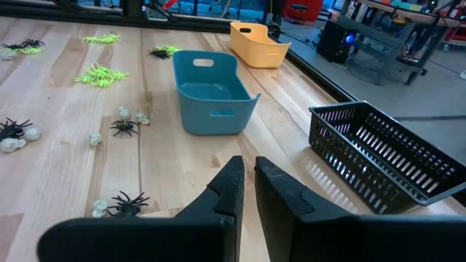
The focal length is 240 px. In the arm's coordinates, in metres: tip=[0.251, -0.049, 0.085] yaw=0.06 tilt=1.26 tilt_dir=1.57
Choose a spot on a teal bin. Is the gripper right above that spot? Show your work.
Teal bin: at (217, 105)
Going straight down, the gripper lands: below the picture
Gap right in the picture ≈ -0.014 m
Gap up in the picture ≈ 0.182 m
Picture right, in the arm's axes = (cos(yaw), sin(yaw)) = (cos(0.06), sin(0.06)) = (0.998, 0.060)
Picture up, in the arm's axes = (-sin(yaw), cos(yaw)) = (-0.060, 0.998)
Move = gap right * picture right + gap up * picture up = -0.014 * (0.998, 0.060) + 0.182 * (-0.060, 0.998) = (-0.025, 0.181) m
Goal = tip + move = (0.251, -0.049) + (-0.025, 0.181) = (0.226, 0.132) m
Length of the move = sqrt((-0.025)^2 + 0.181^2) = 0.183 m
Lined up (within 0.02 m)? 0.183 >= 0.02, so no
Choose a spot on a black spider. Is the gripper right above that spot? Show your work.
Black spider: at (128, 207)
Going straight down, the gripper lands: below the picture
Gap right in the picture ≈ -0.093 m
Gap up in the picture ≈ 0.067 m
Picture right, in the arm's axes = (cos(yaw), sin(yaw)) = (cos(0.06), sin(0.06)) = (0.998, 0.060)
Picture up, in the arm's axes = (-sin(yaw), cos(yaw)) = (-0.060, 0.998)
Move = gap right * picture right + gap up * picture up = -0.093 * (0.998, 0.060) + 0.067 * (-0.060, 0.998) = (-0.097, 0.061) m
Goal = tip + move = (0.251, -0.049) + (-0.097, 0.061) = (0.154, 0.012) m
Length of the move = sqrt((-0.097)^2 + 0.061^2) = 0.115 m
Lined up (within 0.02 m)? 0.115 >= 0.02, so no
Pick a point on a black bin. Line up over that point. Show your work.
Black bin: at (402, 175)
Going straight down, the gripper lands: below the picture
Gap right in the picture ≈ 0.267 m
Gap up in the picture ≈ 0.151 m
Picture right, in the arm's axes = (cos(yaw), sin(yaw)) = (cos(0.06), sin(0.06)) = (0.998, 0.060)
Picture up, in the arm's axes = (-sin(yaw), cos(yaw)) = (-0.060, 0.998)
Move = gap right * picture right + gap up * picture up = 0.267 * (0.998, 0.060) + 0.151 * (-0.060, 0.998) = (0.257, 0.167) m
Goal = tip + move = (0.251, -0.049) + (0.257, 0.167) = (0.508, 0.118) m
Length of the move = sqrt(0.257^2 + 0.167^2) = 0.306 m
Lined up before moving (within 0.02 m)? 0.306 >= 0.02, so no
